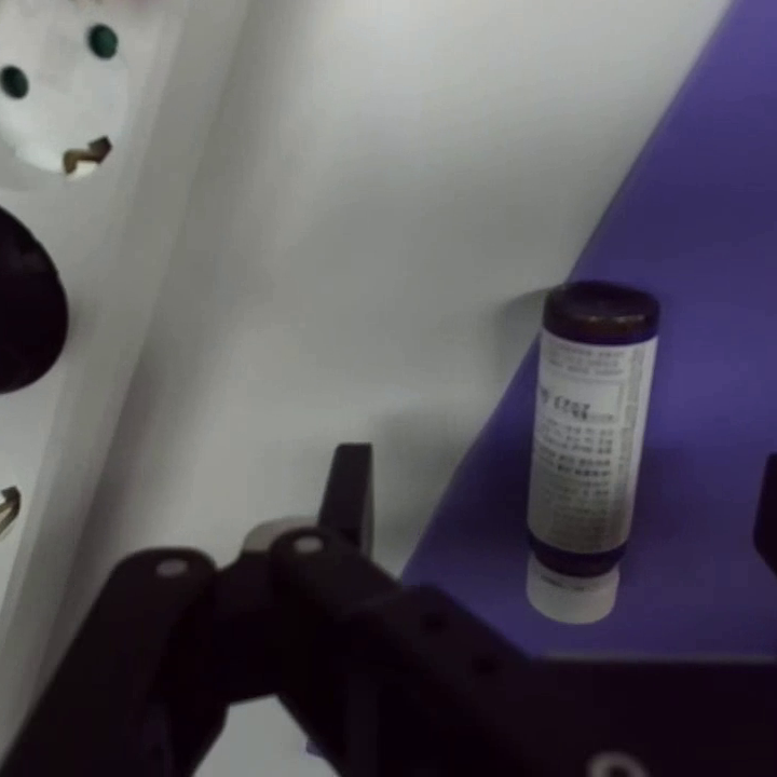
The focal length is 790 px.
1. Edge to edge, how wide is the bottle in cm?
2.4 cm.
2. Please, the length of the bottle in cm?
8.1 cm.
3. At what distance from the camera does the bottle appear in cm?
16.7 cm.
